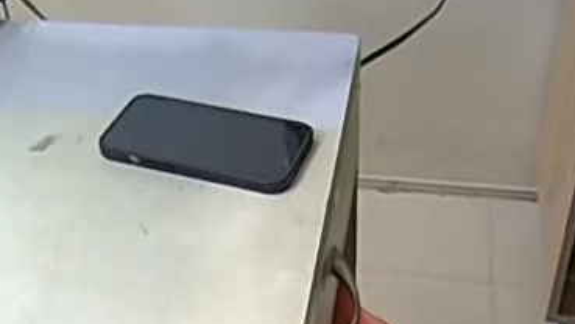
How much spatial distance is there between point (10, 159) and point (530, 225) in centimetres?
128.3

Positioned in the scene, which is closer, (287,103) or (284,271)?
(284,271)

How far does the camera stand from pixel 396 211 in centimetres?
180.7

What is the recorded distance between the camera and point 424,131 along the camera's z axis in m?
1.688

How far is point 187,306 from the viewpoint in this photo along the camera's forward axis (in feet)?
1.821

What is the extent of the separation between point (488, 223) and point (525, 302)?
24.2 cm

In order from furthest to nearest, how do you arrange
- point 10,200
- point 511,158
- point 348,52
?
point 511,158 > point 348,52 > point 10,200

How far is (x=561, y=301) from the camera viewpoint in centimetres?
135.1

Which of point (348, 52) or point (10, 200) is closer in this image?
point (10, 200)

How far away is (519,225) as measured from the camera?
5.820 ft

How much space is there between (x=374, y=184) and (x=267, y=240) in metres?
1.195

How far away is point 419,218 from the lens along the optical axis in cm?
181.1

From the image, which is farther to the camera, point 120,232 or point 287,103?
point 287,103

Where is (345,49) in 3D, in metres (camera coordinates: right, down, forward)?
(0.049, -0.097, 0.779)

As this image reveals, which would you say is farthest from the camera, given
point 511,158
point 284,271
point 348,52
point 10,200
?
point 511,158

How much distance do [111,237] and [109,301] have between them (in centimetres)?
6.4

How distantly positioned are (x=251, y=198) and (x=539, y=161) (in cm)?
116.5

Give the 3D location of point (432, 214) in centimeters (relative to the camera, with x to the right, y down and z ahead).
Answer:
(28.2, 10.2, 180.3)

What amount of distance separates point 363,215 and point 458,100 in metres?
0.315

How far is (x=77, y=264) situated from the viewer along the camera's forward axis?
0.596 metres

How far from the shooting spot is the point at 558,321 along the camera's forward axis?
1360mm

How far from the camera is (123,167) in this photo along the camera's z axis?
0.670 meters

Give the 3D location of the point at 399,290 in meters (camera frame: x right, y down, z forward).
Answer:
(0.185, 0.213, 1.525)
